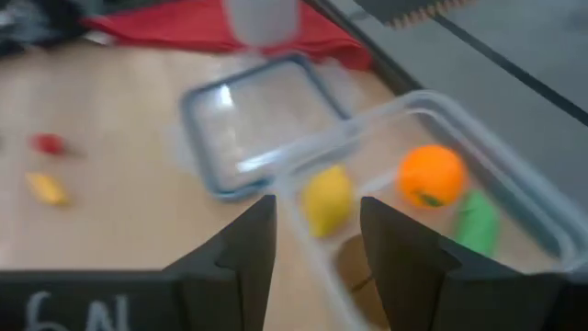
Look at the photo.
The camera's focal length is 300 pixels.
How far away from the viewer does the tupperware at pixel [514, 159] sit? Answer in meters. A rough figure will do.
0.22 meters.
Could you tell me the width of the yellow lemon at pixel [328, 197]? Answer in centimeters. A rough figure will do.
5 centimeters.
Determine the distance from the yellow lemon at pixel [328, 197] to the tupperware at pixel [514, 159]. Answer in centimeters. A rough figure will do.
14 centimeters.
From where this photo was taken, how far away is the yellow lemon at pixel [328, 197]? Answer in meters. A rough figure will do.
0.24 meters.
